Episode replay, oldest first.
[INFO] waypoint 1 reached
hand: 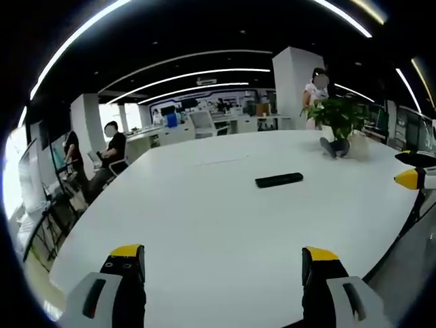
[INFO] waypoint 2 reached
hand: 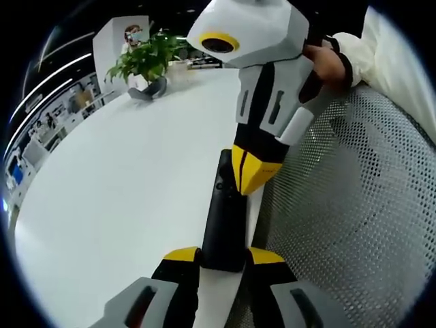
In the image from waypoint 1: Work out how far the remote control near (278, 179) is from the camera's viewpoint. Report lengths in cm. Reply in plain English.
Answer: It's 40.5 centimetres away.
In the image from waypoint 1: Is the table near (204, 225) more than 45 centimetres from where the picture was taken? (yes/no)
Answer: No
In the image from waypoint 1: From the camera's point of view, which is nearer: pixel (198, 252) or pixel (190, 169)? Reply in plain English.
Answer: That's pixel (198, 252).
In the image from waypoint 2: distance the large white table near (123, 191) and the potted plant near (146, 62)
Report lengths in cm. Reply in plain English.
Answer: Straight line: 56.9 centimetres.
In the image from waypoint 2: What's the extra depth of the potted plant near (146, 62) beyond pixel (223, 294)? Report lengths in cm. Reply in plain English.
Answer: Around 30.1 centimetres deeper.
